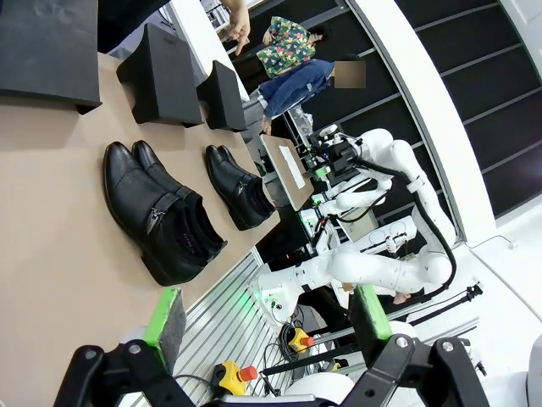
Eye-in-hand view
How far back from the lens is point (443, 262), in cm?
86.5
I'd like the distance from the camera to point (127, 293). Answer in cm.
42.3
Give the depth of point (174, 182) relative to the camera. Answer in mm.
558
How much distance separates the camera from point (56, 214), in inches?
14.0
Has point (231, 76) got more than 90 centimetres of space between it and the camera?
yes
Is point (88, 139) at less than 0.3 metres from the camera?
no
